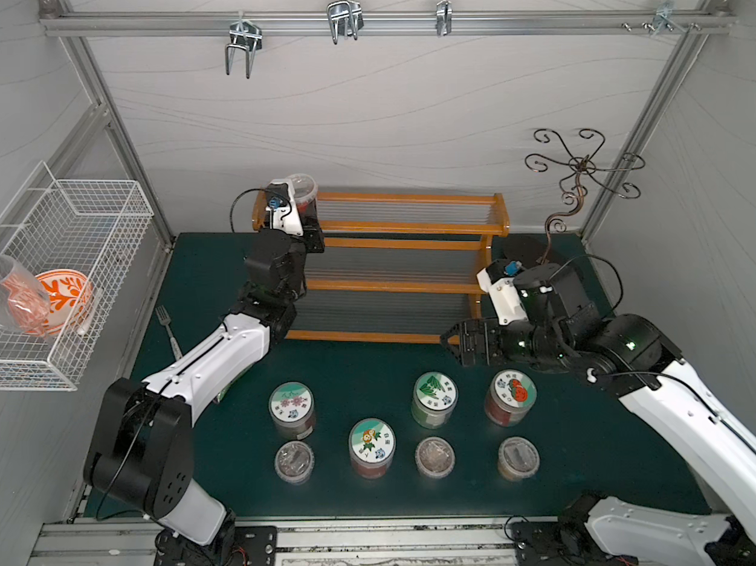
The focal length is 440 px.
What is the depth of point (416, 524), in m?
0.78
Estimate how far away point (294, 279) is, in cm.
67.1
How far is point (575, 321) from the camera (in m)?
0.50
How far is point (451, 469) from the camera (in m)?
0.78
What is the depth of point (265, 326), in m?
0.61
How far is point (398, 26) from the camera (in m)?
0.81
